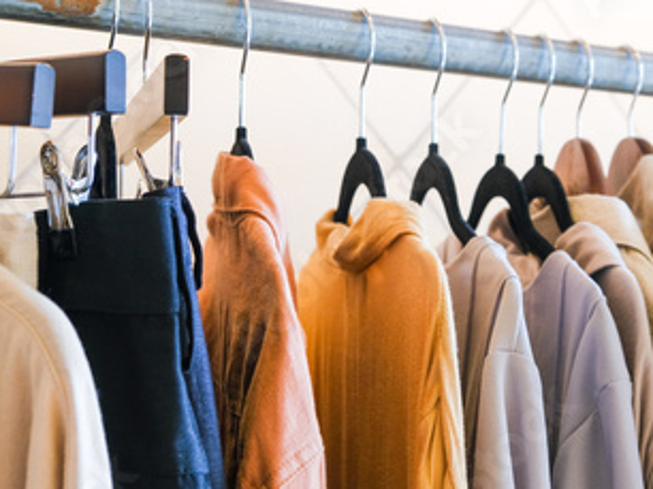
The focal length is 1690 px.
The hanger clip located at [58, 203] — real length in centimetres? No need to be exact. Answer in a sentence. Answer: At its longest, the hanger clip located at [58, 203] measures roughly 7 cm.
Camera-to-hanger clip located at [58, 203] range in centimetres? No need to be exact. Answer in a sentence. Answer: Seen from the camera, the hanger clip located at [58, 203] lies at a depth of 95 cm.
